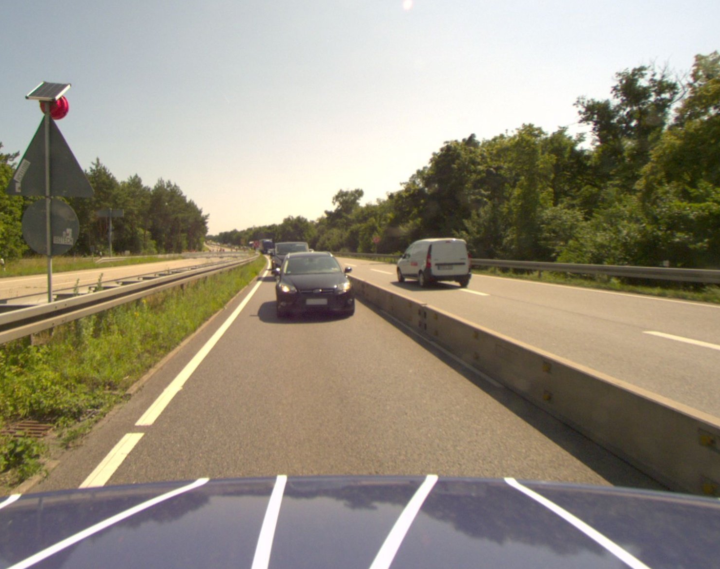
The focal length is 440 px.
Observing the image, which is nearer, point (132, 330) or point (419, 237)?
point (132, 330)

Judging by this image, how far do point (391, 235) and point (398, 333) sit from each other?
54.0 meters

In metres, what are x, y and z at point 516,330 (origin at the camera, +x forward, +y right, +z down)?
(9.22, 2.83, 0.85)

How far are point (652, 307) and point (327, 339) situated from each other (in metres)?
8.73

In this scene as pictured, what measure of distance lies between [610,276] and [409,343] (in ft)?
35.2

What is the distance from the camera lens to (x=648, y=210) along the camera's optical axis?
1932 centimetres

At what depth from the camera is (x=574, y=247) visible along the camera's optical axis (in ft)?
79.5

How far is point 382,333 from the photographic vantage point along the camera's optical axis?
888 cm

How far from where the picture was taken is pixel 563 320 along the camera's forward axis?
10.4 metres

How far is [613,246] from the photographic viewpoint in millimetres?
20222

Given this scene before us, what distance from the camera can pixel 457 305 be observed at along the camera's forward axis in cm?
1283

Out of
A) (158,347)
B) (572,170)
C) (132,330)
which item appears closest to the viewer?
(158,347)

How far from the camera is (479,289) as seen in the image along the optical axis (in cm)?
1508

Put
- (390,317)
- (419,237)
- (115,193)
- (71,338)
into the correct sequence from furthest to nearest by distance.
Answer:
(115,193) → (419,237) → (390,317) → (71,338)

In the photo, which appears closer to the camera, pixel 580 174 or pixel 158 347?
pixel 158 347

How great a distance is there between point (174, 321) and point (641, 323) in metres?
9.42

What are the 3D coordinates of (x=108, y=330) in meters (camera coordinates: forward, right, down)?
(6.34, -3.90, 0.71)

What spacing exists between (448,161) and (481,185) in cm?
488

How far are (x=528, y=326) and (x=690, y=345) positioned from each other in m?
2.39

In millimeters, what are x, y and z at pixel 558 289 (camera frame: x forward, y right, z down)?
(17028, 6633, 94)

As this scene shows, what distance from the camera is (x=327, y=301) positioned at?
32.2 feet

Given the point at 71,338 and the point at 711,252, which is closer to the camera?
the point at 71,338

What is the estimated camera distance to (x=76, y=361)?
17.6 ft
